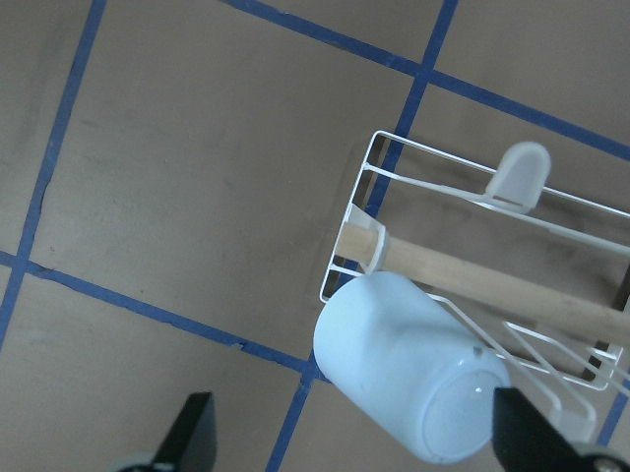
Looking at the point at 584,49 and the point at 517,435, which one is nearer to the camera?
the point at 517,435

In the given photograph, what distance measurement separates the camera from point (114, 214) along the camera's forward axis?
0.346 metres

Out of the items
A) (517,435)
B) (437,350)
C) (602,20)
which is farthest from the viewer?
(602,20)

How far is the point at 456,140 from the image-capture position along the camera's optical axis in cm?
33.6

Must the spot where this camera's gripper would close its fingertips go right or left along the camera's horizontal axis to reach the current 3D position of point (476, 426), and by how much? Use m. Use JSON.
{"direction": "right", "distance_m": 0.057}

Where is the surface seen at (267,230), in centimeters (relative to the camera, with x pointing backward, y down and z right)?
(-34.6, -0.4, -3.8)

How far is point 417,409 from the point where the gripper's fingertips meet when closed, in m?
0.046

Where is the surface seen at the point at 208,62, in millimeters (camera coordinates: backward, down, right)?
(-333, -126, -79)

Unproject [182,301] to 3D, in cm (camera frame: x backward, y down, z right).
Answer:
(-35.3, 5.0, -10.4)

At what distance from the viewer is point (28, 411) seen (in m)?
0.364

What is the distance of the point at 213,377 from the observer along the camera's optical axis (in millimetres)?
359

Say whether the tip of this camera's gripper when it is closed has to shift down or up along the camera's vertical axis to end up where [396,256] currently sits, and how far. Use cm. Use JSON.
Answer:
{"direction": "up", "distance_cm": 5.0}

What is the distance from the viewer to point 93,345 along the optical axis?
357mm

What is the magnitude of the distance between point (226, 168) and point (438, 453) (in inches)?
9.32

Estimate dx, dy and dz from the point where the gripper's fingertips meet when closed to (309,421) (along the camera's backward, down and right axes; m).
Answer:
(-0.202, 0.089, -0.018)

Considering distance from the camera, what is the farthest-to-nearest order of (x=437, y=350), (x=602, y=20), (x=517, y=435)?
1. (x=602, y=20)
2. (x=437, y=350)
3. (x=517, y=435)

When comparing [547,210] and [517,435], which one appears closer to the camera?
[517,435]

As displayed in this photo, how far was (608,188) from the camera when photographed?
1.110 feet

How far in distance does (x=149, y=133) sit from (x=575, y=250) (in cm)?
33.1

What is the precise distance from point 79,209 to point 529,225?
0.339m

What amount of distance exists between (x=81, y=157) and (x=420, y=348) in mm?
284

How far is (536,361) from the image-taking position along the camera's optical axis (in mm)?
354

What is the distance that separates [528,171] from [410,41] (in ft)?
0.611

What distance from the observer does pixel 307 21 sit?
0.329 metres

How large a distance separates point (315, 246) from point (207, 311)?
0.321 feet

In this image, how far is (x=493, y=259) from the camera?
0.346m

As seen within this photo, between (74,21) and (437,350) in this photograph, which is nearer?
(437,350)
